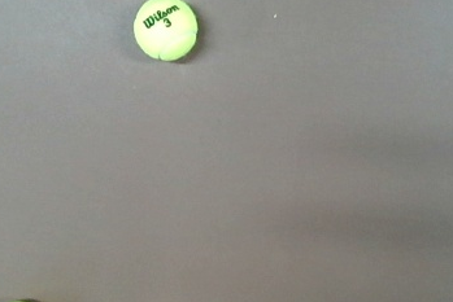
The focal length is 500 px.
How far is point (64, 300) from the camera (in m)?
0.664
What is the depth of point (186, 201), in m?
0.626
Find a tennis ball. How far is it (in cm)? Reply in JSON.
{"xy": [166, 20], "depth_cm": 52.2}
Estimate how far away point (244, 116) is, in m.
0.599
